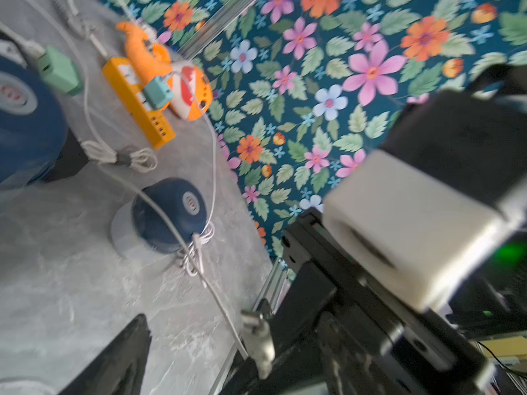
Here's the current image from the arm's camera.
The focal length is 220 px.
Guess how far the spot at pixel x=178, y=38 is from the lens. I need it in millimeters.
645 millimetres
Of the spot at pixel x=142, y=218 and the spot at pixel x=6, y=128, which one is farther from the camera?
The spot at pixel x=142, y=218
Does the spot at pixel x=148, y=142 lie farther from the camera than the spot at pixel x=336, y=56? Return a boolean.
False
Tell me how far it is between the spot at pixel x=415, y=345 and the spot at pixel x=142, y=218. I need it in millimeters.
252 millimetres
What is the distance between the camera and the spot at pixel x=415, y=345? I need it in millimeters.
112 millimetres
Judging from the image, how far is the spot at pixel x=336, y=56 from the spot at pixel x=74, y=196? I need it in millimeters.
693 millimetres
